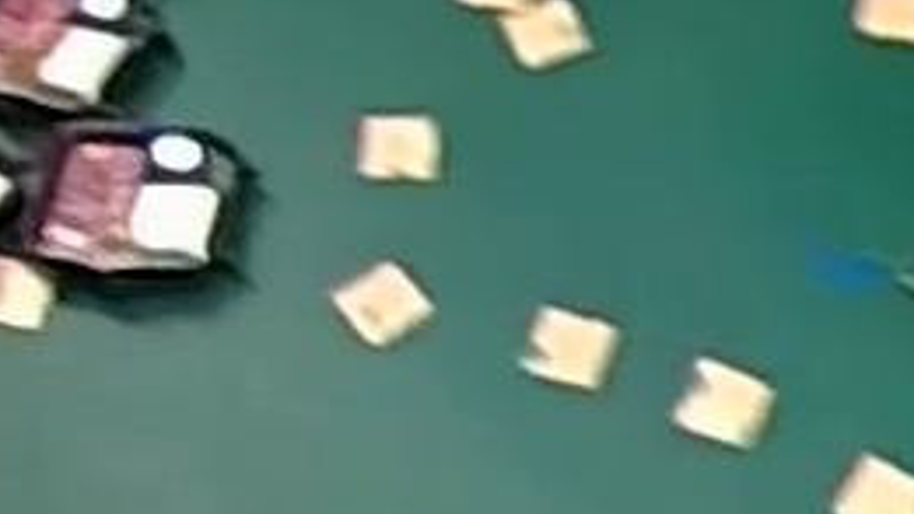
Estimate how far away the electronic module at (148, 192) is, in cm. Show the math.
Edge pixels: (28, 202), (241, 202)
True span ≈ 4.6 cm
Apparent span = 241 - 28 = 213 px
Focal length ≈ 2540 px
Distance from the camera = focal length * true span / apparent span = 2540 * 4.6 / 213 = 54.9 cm
